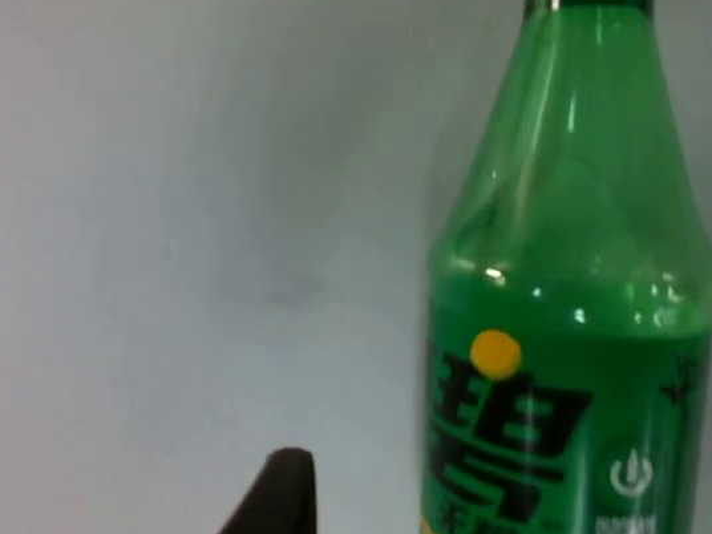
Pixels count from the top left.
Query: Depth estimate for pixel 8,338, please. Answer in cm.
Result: Somewhere near 21.9cm.
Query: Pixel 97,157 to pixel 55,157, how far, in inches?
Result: Around 0.4in.
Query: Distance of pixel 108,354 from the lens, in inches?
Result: Somewhere near 8.6in.
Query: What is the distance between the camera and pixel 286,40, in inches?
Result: I'd estimate 8.1in.
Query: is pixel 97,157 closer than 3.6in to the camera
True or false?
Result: false
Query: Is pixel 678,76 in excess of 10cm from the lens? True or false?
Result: true
